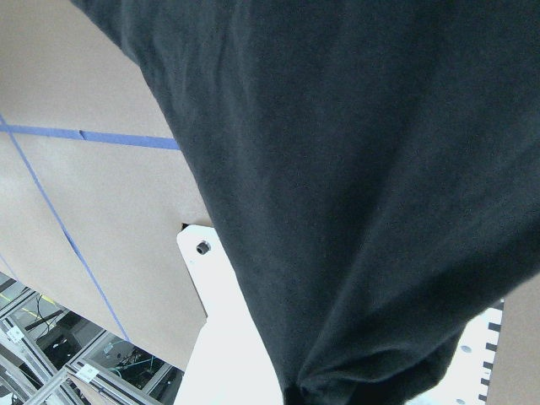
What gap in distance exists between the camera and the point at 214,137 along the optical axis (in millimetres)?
238

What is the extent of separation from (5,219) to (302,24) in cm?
67.8

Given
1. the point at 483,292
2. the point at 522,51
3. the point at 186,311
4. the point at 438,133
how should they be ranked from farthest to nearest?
the point at 186,311
the point at 483,292
the point at 438,133
the point at 522,51

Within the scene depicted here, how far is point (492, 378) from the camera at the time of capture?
26.5 centimetres

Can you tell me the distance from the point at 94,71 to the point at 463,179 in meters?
0.283

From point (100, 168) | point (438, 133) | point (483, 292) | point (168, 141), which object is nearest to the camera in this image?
point (438, 133)

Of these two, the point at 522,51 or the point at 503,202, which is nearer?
the point at 522,51

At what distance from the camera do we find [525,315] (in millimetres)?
226

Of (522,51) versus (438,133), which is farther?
(438,133)

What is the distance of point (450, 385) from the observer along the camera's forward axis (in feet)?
0.954

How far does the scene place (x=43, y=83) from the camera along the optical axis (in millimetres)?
365

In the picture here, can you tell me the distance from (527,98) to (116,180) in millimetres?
349

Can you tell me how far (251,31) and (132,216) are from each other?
279 millimetres

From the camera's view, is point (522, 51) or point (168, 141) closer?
point (522, 51)

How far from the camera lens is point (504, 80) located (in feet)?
0.524

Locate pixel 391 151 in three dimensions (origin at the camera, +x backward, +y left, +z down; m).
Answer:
(-0.192, -0.059, -0.025)

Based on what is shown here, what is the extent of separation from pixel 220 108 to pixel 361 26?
0.301 feet

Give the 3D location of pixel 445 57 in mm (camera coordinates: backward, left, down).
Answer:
(-165, -74, -61)

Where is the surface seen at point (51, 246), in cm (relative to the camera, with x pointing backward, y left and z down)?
(-61.2, 34.6, 7.2)

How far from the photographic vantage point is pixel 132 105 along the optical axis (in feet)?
1.025

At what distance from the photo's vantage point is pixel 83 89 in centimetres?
33.7

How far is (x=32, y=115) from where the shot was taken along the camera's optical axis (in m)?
0.409

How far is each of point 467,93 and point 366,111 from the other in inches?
1.70
